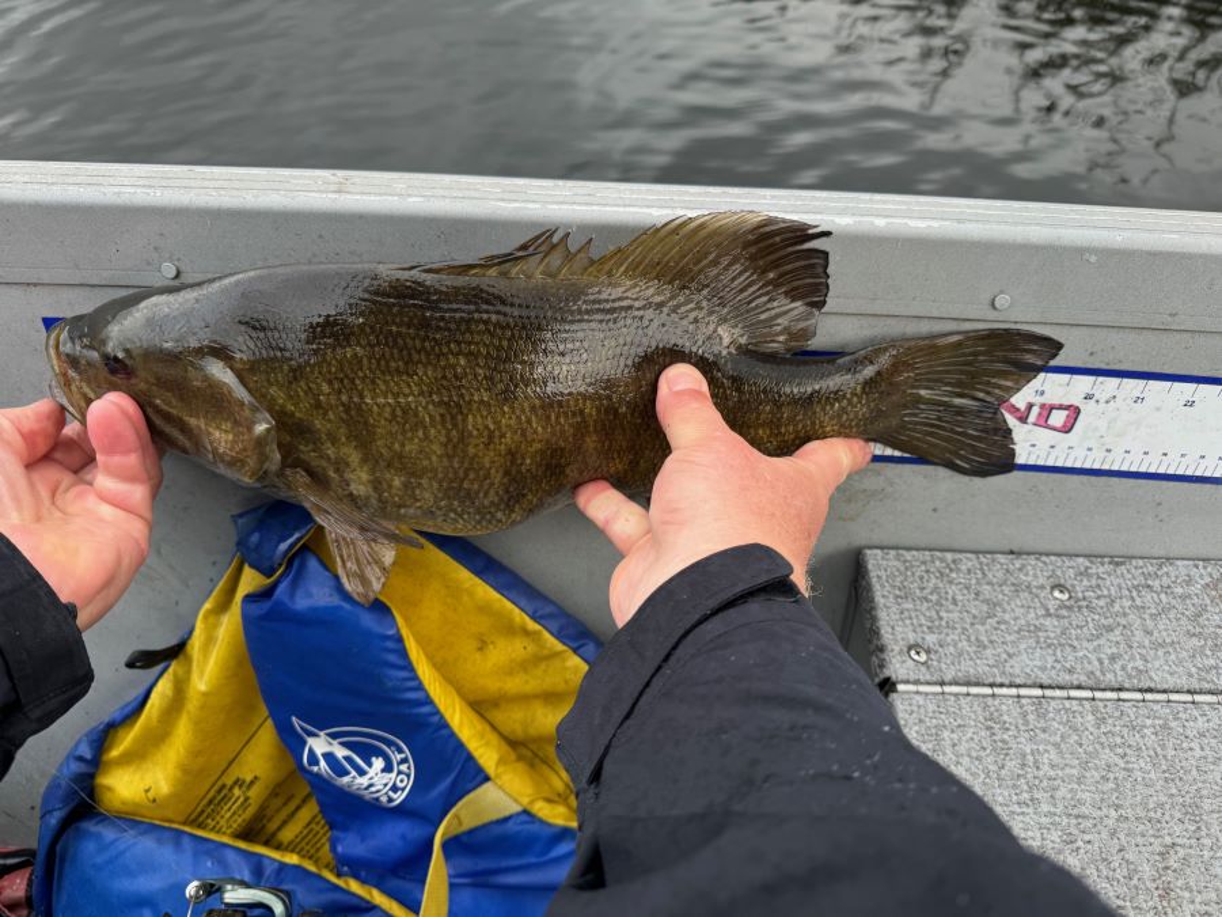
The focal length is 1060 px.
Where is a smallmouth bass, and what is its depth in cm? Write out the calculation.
Location: (522, 375)
Edge pixels: (67, 389), (1058, 348)
Apparent span = sqrt((1058 - 67)^2 + (389 - 348)^2) = 992 px
True span: about 47.5 cm
Distance from the camera = focal length * true span / apparent span = 1060 * 47.5 / 992 = 50.8 cm
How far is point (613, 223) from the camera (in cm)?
53.7
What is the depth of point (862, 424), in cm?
53.5
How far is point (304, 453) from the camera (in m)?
0.504
